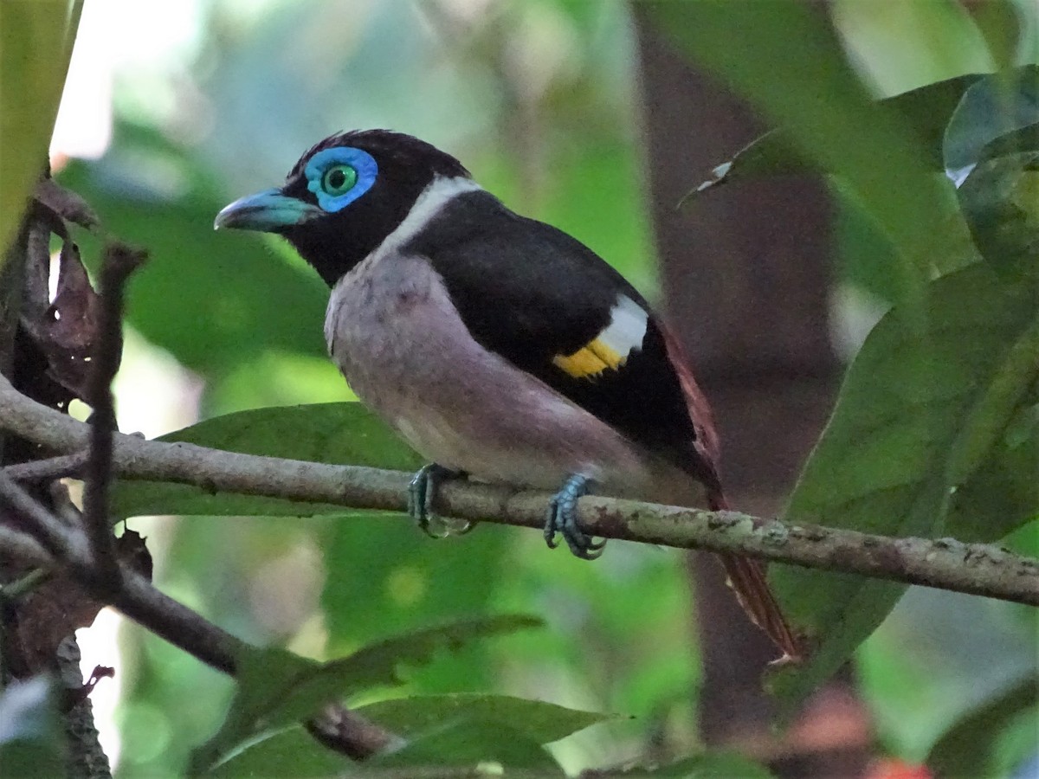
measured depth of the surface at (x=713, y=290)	60 cm
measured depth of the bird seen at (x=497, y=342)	47 cm
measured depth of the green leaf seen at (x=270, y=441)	42 cm
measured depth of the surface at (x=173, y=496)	41 cm
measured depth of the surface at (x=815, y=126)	24 cm
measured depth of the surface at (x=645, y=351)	48 cm
